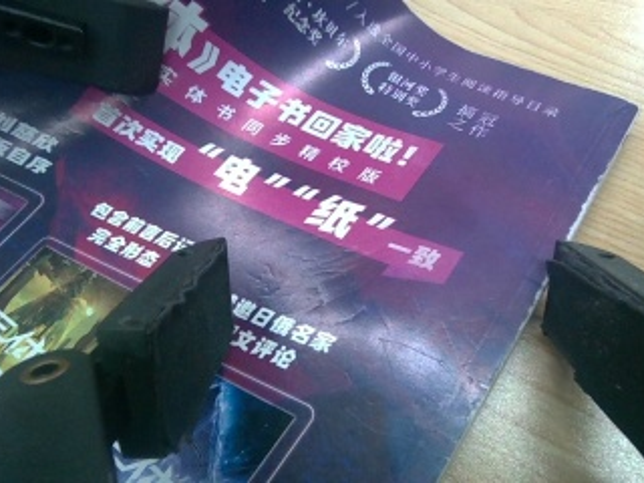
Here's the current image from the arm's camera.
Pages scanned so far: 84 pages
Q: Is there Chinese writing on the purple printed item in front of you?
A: Yes, there is.
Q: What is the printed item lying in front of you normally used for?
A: It is normally used for reading.
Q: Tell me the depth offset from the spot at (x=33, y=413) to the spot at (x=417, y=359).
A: Around 40 mm
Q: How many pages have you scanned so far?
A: 84 pages.
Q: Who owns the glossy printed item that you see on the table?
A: I can't tell from the photo.
